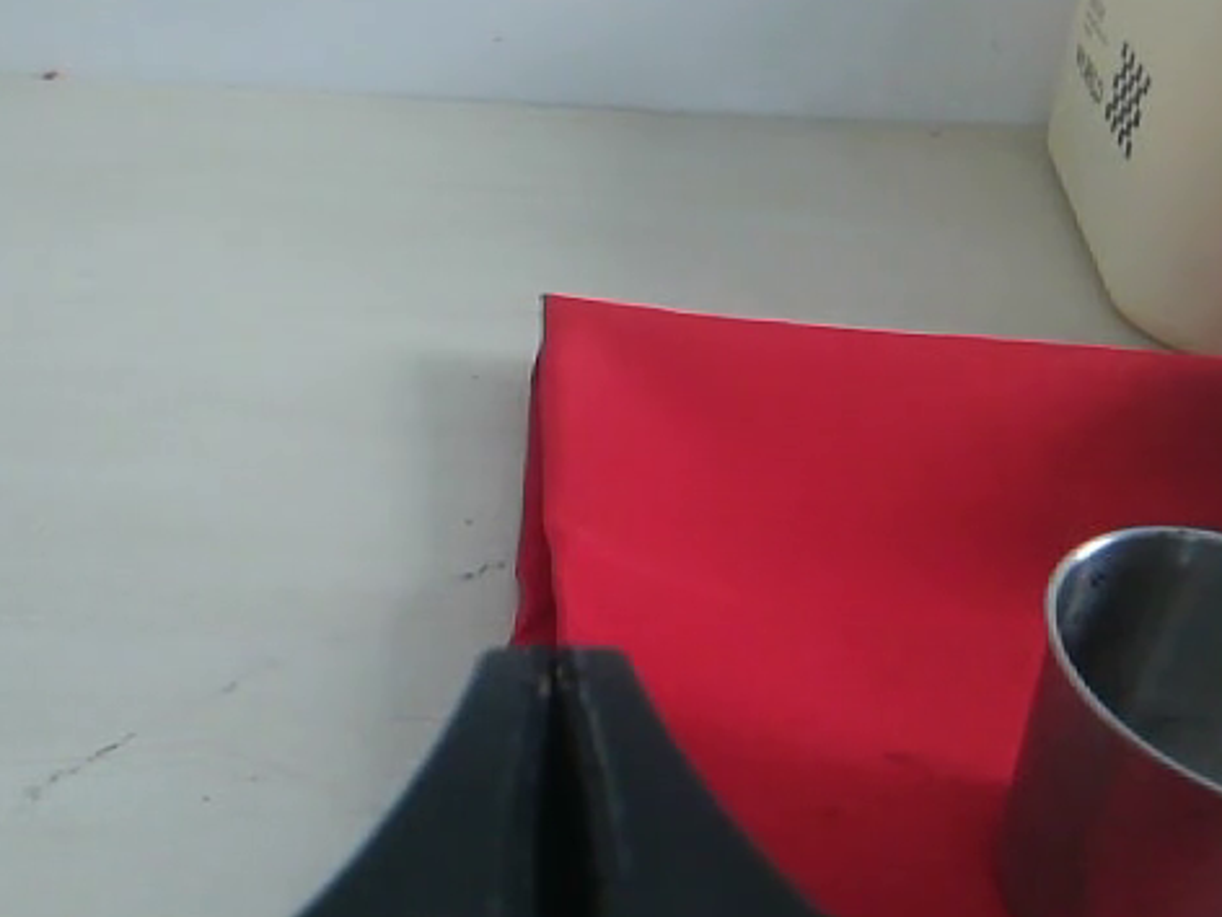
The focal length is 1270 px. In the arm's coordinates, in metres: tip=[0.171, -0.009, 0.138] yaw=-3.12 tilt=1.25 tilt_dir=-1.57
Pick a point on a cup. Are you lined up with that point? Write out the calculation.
Cup: at (1192, 796)
Spot straight below the gripper: below the picture
Offset right in the picture ≈ 0.119 m
Offset up in the picture ≈ 0.062 m
Picture right, in the arm's axes = (cos(yaw), sin(yaw)) = (cos(-3.12), sin(-3.12)) = (-1.000, -0.022)
Picture up, in the arm's axes = (-sin(yaw), cos(yaw)) = (0.022, -1.000)
Move = offset right × picture right + offset up × picture up = 0.119 × (-1.000, -0.022) + 0.062 × (0.022, -1.000) = (-0.118, -0.065) m
Goal = tip + move = (0.171, -0.009) + (-0.118, -0.065) = (0.053, -0.074) m
Length of the move = √((-0.118)² + (-0.065)²) = 0.135 m
Lined up (within 0.02 m)? 0.135 ≥ 0.02, so no
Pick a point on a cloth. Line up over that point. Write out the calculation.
Cloth: at (814, 521)
Spot straight below the gripper: below the picture
Offset right in the picture ≈ 0.089 m
Offset up in the picture ≈ 0.205 m
Picture right, in the arm's axes = (cos(yaw), sin(yaw)) = (cos(-3.12), sin(-3.12)) = (-1.000, -0.022)
Picture up, in the arm's axes = (-sin(yaw), cos(yaw)) = (0.022, -1.000)
Move = offset right × picture right + offset up × picture up = 0.089 × (-1.000, -0.022) + 0.205 × (0.022, -1.000) = (-0.084, -0.207) m
Goal = tip + move = (0.171, -0.009) + (-0.084, -0.207) = (0.087, -0.216) m
Length of the move = √((-0.084)² + (-0.207)²) = 0.223 m
Lined up before the move (within 0.02 m)? 0.223 ≥ 0.02, so no
